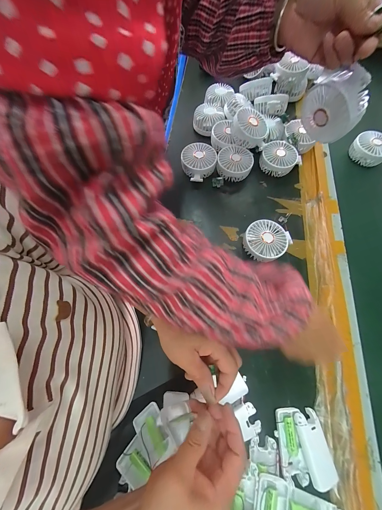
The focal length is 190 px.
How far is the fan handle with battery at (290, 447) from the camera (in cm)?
30.4
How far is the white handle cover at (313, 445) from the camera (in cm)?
30.2
